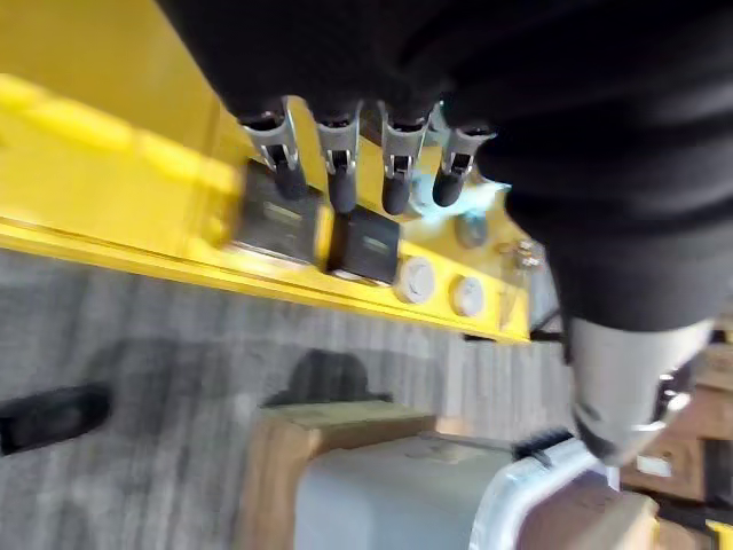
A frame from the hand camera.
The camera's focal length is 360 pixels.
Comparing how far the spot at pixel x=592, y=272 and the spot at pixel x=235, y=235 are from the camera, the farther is the spot at pixel x=235, y=235.
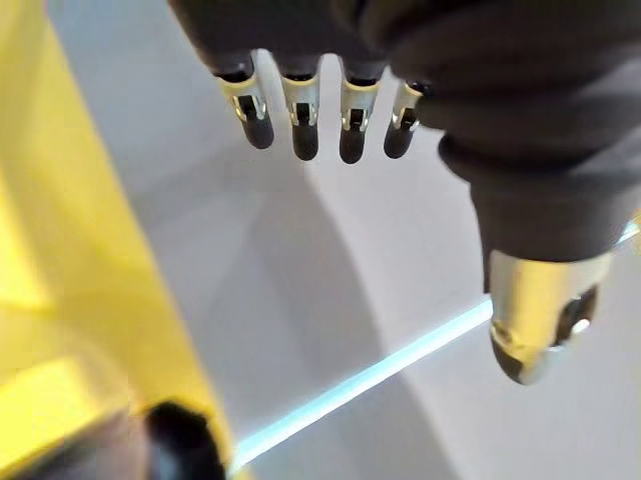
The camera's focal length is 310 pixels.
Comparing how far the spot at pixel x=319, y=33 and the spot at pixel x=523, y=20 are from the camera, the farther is the spot at pixel x=319, y=33.
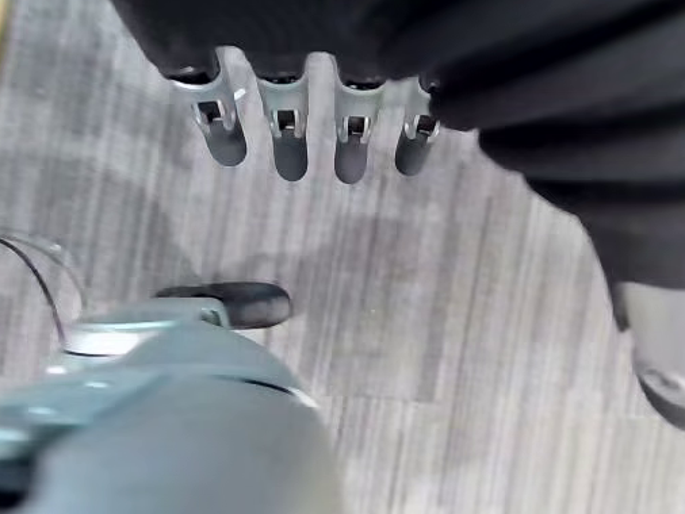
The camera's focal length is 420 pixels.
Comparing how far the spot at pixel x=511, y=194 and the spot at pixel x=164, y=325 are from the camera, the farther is the spot at pixel x=511, y=194.
